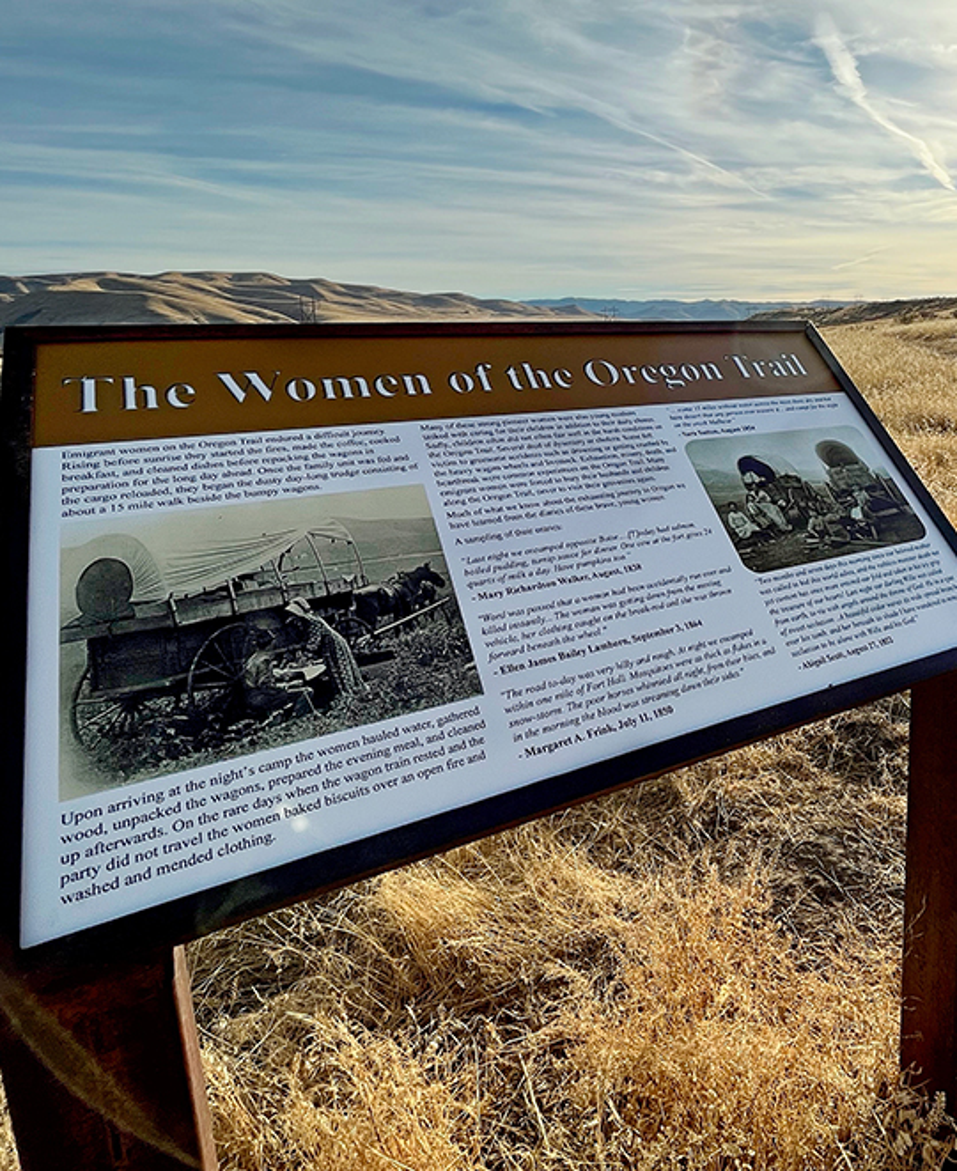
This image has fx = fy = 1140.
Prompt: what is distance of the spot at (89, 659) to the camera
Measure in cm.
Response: 88.8 centimeters

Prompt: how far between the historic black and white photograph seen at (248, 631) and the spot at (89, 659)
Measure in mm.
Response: 127 millimeters

